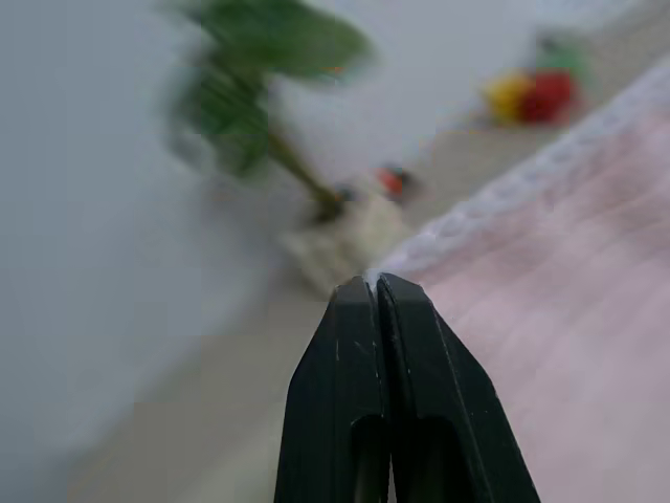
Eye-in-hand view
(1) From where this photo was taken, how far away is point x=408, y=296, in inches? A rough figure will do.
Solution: 3 inches
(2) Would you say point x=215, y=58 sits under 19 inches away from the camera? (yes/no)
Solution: yes
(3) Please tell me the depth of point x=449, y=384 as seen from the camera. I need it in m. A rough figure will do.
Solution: 0.06 meters
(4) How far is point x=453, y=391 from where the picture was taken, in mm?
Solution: 62 millimeters
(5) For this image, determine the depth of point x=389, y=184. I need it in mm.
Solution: 504 millimeters
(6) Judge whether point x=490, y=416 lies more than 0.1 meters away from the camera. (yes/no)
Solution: no
